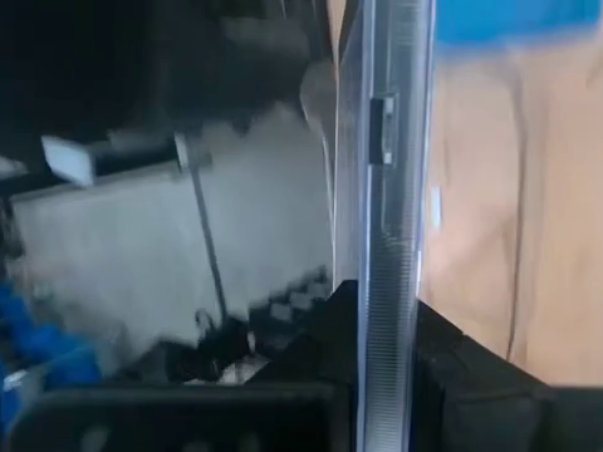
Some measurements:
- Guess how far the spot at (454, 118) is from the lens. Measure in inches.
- 13.8 inches
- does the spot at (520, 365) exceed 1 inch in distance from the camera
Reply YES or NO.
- YES
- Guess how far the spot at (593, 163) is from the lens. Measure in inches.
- 11.3 inches
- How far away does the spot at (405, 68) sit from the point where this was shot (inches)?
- 2.6 inches
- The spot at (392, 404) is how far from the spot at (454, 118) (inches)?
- 13.0 inches
